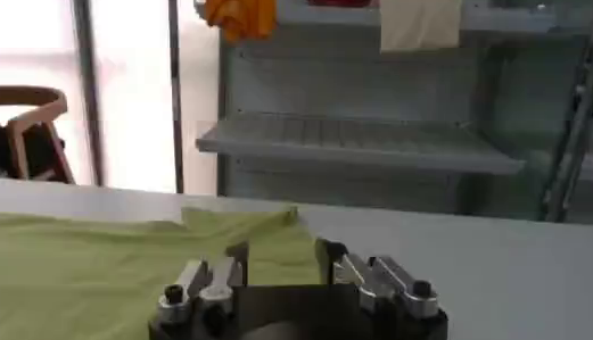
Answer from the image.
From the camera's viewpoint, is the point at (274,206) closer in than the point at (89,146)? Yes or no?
yes

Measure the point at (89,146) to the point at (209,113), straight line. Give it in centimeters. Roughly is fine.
Roughly 71 centimeters in a straight line.

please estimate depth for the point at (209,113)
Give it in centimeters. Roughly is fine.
Somewhere near 150 centimeters.

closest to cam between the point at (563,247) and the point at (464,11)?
The point at (563,247) is closer to the camera.

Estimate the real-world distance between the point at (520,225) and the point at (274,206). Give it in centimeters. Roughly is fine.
Estimated: 33 centimeters.

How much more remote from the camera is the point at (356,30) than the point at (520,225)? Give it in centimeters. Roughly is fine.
by 79 centimeters

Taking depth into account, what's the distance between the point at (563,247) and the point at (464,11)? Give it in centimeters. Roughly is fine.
My estimate is 69 centimeters.

